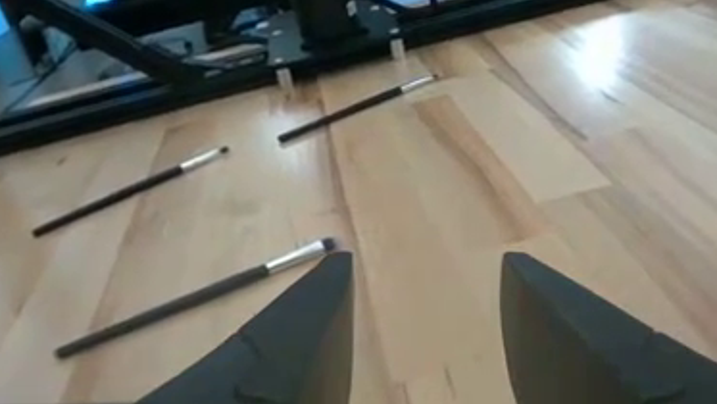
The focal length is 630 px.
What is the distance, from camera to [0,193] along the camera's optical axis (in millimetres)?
499

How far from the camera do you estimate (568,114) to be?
0.395m

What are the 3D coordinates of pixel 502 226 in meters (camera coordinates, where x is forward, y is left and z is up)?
(0.308, -0.072, -0.012)

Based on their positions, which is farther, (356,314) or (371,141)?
(371,141)

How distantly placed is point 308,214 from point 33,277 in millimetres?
165

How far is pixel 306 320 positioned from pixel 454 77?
44.2 centimetres

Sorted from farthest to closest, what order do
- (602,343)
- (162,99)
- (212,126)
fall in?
(162,99)
(212,126)
(602,343)

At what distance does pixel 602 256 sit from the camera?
0.892ft

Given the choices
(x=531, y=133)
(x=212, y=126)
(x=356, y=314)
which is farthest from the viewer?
(x=212, y=126)

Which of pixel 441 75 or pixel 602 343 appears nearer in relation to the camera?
pixel 602 343

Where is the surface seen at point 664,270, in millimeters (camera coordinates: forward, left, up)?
(256, -127, -28)

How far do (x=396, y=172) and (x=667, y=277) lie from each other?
172 millimetres

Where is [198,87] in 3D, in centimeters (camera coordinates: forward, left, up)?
(57.4, 14.6, 10.6)

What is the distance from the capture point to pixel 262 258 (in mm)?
332

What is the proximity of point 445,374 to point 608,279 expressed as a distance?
8.2 centimetres

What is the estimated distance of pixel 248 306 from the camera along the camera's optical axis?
301 mm

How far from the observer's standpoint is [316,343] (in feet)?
0.234

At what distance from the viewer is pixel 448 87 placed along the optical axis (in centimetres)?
47.8

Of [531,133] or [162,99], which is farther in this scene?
[162,99]

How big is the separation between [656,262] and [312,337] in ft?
0.751

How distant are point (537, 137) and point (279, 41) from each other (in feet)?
1.046

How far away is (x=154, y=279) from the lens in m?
0.339

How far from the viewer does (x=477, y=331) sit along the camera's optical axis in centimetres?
25.1
